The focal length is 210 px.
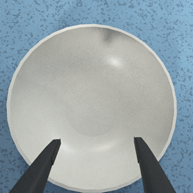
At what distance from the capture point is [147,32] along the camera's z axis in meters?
0.29

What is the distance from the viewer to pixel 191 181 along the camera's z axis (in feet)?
0.84

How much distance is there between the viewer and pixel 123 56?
25.1cm

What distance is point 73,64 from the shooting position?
256 millimetres

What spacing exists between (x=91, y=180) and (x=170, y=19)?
240 mm

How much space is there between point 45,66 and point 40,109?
4.9 centimetres

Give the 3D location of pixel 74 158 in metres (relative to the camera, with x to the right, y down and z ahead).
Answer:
(-0.024, 0.069, 0.234)

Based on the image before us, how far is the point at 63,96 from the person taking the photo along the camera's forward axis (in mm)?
255

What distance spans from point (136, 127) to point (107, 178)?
0.07 meters

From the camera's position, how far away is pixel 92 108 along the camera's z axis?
0.841ft

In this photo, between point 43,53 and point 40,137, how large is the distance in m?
0.09

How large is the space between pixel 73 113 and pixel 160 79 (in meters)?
0.11

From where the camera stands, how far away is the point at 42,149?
222 millimetres

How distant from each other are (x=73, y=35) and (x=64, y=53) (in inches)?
0.96

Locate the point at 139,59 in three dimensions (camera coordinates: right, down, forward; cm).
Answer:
(5.1, -4.4, 24.3)

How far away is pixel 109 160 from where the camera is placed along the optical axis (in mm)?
235

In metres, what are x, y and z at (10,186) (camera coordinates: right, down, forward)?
(-0.095, 0.100, 0.236)

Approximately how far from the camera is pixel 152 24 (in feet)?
0.95
